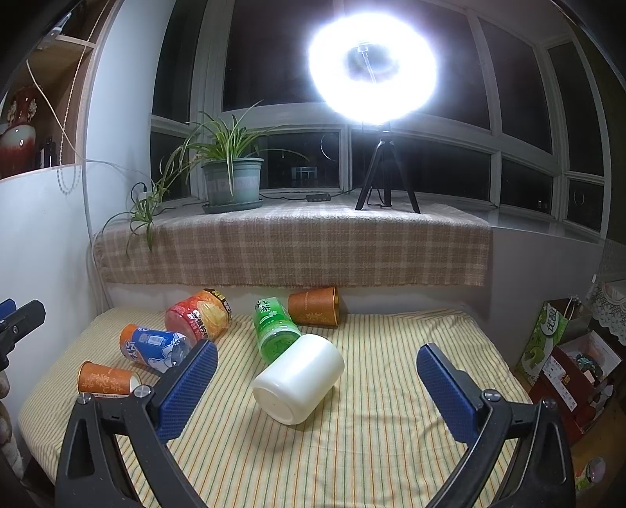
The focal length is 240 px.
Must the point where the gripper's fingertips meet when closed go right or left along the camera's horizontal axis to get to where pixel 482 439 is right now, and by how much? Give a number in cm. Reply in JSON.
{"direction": "right", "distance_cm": 4.6}

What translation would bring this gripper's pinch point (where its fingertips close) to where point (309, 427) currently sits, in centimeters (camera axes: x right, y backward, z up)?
(-0.7, -10.4, -14.3)

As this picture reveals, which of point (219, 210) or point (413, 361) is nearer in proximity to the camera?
point (413, 361)

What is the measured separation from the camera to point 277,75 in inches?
35.97

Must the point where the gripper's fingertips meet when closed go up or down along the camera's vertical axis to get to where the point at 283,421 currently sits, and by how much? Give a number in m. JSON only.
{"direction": "down", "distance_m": 0.132}

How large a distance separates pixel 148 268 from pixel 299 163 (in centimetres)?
90.3

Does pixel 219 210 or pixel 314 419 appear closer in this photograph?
pixel 314 419

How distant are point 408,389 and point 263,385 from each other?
7.43 inches

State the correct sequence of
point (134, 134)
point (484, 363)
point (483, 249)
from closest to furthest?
point (484, 363) → point (483, 249) → point (134, 134)

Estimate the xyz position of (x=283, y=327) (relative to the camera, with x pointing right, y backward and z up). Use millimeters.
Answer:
(-43, -319, -77)

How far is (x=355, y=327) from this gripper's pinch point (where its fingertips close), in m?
0.31

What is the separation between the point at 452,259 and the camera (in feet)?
1.36

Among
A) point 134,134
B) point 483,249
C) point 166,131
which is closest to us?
point 483,249

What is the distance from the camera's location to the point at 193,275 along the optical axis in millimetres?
445

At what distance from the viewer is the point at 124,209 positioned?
55.0cm

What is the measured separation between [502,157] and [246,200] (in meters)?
1.43

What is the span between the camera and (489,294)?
44.8 cm

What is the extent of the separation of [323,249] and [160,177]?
78.3 cm

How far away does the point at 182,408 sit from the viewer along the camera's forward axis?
6.8 centimetres

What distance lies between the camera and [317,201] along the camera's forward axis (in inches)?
23.55

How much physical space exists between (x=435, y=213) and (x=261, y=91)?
1.08 m

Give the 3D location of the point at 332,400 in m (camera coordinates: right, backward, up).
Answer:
(0.022, -0.271, -0.163)

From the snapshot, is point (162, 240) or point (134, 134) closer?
point (162, 240)

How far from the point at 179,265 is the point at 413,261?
46.4 cm

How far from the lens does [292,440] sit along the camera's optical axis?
0.21 metres

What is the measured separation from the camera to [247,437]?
0.711 feet

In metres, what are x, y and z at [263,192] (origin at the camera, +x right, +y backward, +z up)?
(-0.259, -1.145, 0.394)
